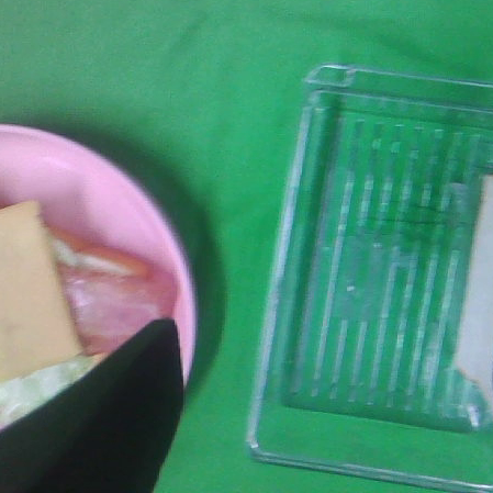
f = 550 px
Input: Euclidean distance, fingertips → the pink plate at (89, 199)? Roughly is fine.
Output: 0.24 m.
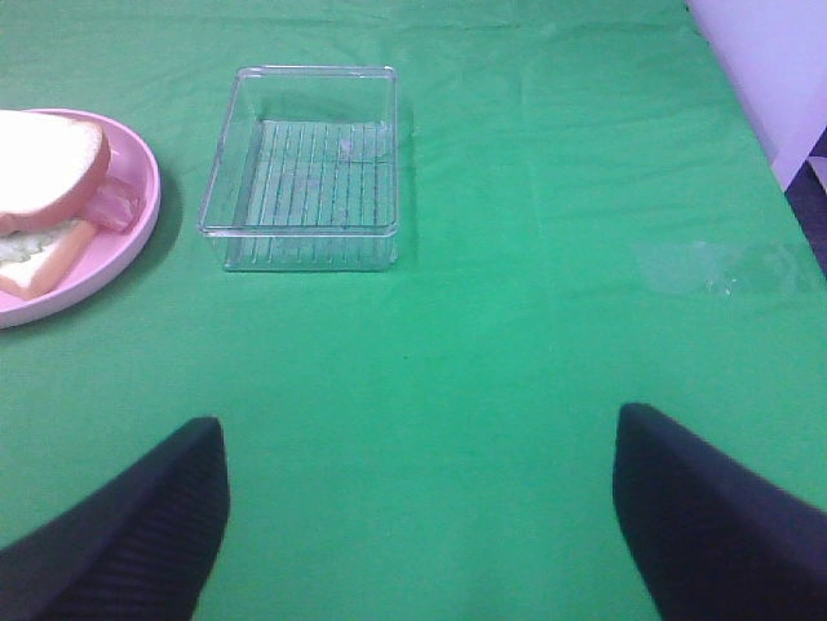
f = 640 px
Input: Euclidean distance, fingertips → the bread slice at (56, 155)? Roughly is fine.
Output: 0.43 m.
